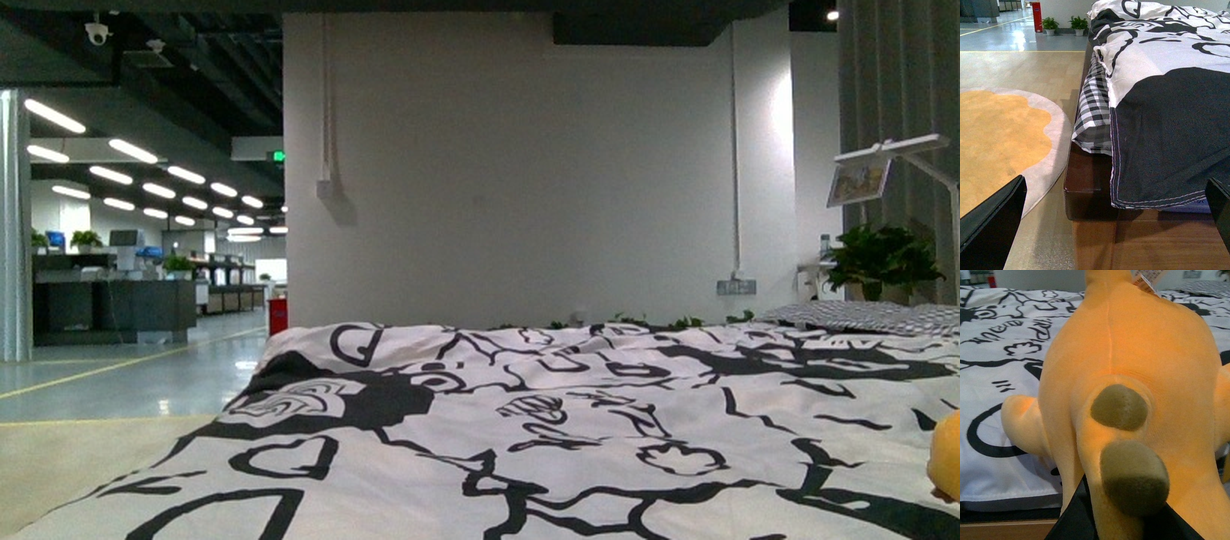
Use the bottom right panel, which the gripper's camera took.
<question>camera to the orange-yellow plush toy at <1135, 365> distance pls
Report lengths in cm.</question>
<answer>Approximately 10.3 cm.</answer>
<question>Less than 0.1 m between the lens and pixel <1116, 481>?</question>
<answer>Yes.</answer>
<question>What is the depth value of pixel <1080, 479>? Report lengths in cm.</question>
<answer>Depth: 10.1 cm.</answer>
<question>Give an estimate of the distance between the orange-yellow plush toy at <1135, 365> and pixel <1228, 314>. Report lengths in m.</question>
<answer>About 0.760 m, straight-line.</answer>
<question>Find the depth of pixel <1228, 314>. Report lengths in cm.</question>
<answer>The depth is 69.7 cm.</answer>
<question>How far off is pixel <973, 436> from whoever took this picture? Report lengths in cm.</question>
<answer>It's roughly 20.1 cm from the lens.</answer>
